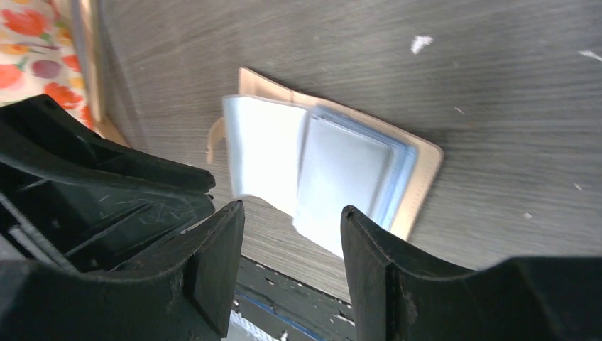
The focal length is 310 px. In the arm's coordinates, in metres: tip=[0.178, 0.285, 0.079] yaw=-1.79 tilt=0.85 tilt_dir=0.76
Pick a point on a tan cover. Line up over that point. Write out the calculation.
Tan cover: at (255, 85)
Where the gripper would land: (354, 176)
Error right in the picture: about -0.095 m
Error up in the picture: about 0.042 m
Picture right, in the arm's axes = (cos(yaw), sin(yaw)) = (cos(-1.79), sin(-1.79)) = (-0.217, -0.976)
Picture up, in the arm's axes = (-sin(yaw), cos(yaw)) = (0.976, -0.217)
Move = error right * picture right + error up * picture up = -0.095 * (-0.217, -0.976) + 0.042 * (0.976, -0.217) = (0.062, 0.084) m
Goal = tip + move = (0.178, 0.285) + (0.062, 0.084) = (0.240, 0.369) m
Length of the move = sqrt(0.062^2 + 0.084^2) = 0.104 m
Lined up to begin with (within 0.02 m)? 0.104 >= 0.02, so no
